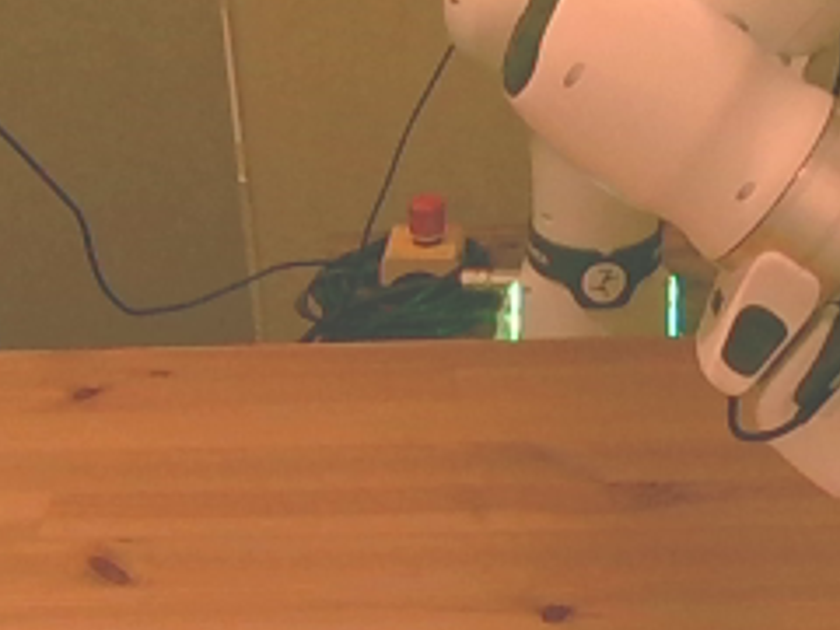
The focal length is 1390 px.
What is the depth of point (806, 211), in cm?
57.6
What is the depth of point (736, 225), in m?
0.587
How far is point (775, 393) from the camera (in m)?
0.621
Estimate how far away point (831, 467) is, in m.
0.637
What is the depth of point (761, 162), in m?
0.575
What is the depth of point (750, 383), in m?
0.616
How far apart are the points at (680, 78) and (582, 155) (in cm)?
5.3
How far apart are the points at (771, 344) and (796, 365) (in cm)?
1.7
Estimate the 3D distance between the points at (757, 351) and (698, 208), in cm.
6.9
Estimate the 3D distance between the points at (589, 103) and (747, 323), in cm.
11.9
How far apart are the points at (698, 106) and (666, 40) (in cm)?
3.0
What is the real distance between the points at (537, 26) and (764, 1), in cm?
9.8
